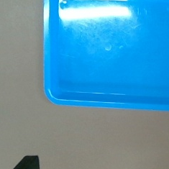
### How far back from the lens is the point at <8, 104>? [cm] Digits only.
70.4

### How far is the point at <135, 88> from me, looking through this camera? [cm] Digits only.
62.3

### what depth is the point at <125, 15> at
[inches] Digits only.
23.5

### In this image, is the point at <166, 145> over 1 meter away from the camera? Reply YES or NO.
NO

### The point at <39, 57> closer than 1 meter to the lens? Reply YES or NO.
YES

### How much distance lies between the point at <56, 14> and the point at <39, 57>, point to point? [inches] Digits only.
4.2

